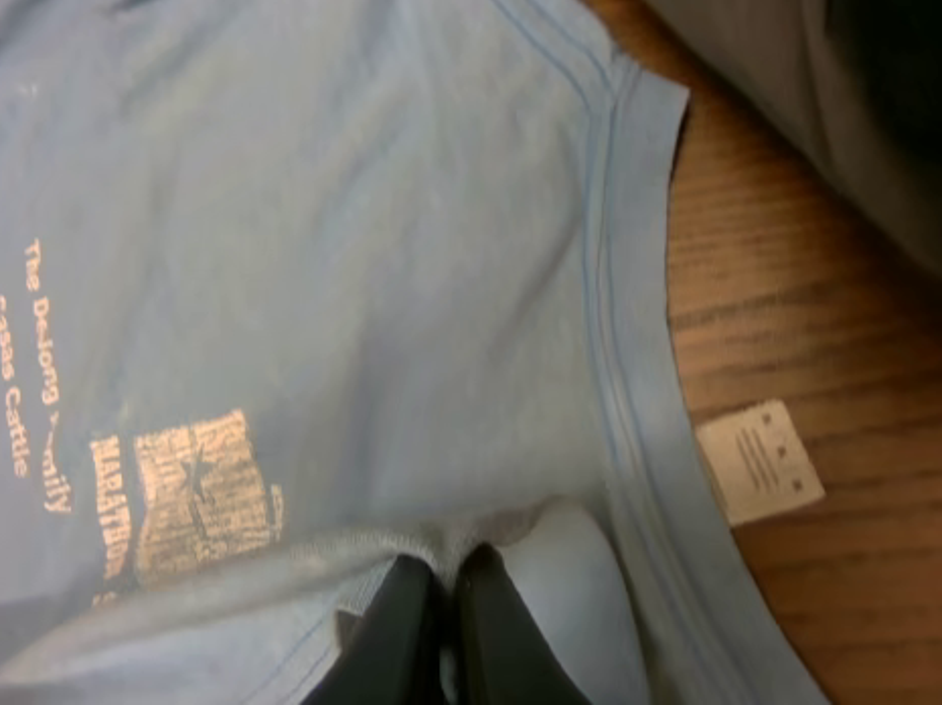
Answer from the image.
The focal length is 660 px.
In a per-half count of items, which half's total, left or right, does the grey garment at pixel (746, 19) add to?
Right.
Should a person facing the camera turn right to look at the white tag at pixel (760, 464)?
No.
